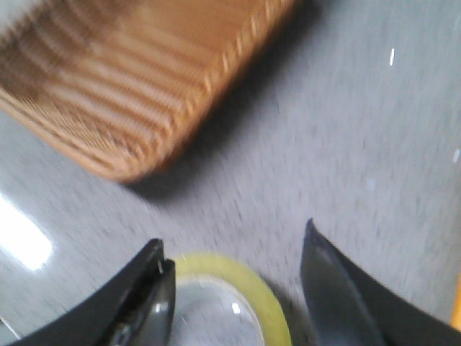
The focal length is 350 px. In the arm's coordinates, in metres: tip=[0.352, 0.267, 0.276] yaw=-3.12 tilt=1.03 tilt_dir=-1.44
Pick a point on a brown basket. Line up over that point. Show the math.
Brown basket: at (114, 79)
Spot straight below the gripper: (272, 337)
Error right in the image ≈ -0.156 m
Error up in the image ≈ 0.277 m
Image right, in the arm's axes = (cos(yaw), sin(yaw)) = (cos(-3.12), sin(-3.12)) = (-1.000, -0.022)
Image up, in the arm's axes = (-sin(yaw), cos(yaw)) = (0.022, -1.000)
Move = error right · image right + error up · image up = -0.156 · (-1.000, -0.022) + 0.277 · (0.022, -1.000) = (0.162, -0.274) m
New position = tip + move = (0.352, 0.267) + (0.162, -0.274) = (0.514, -0.007) m
Length of the move = √(0.162² + (-0.274)²) = 0.318 m
Lined up before moving (within 0.02 m)? 0.318 ≥ 0.02, so no
